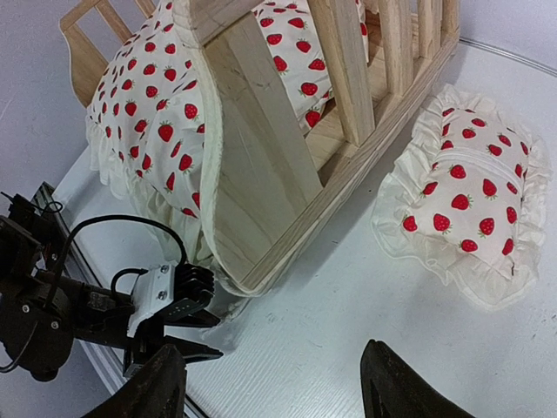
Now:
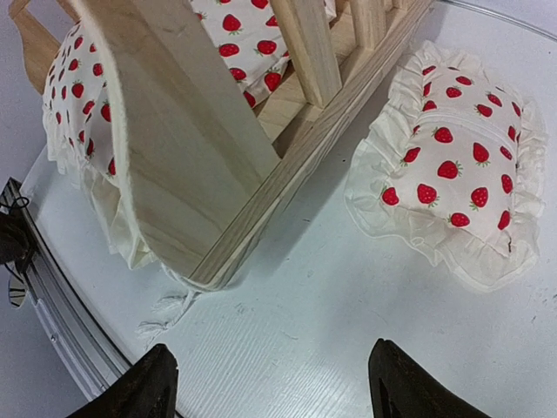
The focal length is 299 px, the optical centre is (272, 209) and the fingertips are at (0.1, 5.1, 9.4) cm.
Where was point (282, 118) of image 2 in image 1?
[322, 152]
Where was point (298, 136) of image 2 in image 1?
[337, 169]
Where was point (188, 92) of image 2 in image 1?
[266, 132]
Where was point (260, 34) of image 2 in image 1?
[304, 76]
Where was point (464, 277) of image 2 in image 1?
[471, 296]
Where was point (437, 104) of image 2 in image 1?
[454, 144]
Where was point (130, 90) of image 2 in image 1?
[229, 128]
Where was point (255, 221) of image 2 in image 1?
[297, 238]
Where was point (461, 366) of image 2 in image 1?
[465, 377]
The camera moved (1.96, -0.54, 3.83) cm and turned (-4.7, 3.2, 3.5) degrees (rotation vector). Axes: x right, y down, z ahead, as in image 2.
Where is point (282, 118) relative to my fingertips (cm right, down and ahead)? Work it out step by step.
In image 1: (322, 152)
Lens distortion: too large to triangulate
Depth ~ 23.5 cm
Right of the camera ~ 0.8 cm
Down from the camera ~ -7.4 cm
From the fingertips = (right, down, depth) - fingertips = (0.8, -7.4, 23.5) - (0.1, 5.1, 9.4) = (0.7, -12.5, 14.1) cm
Between the fingers? no
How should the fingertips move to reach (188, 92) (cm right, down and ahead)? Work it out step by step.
In image 1: (266, 132)
Lens distortion: too large to triangulate
Depth ~ 11.0 cm
Right of the camera ~ -3.4 cm
Down from the camera ~ -4.7 cm
From the fingertips = (right, down, depth) - fingertips = (-3.4, -4.7, 11.0) - (0.1, 5.1, 9.4) = (-3.5, -9.8, 1.6) cm
Between the fingers? no
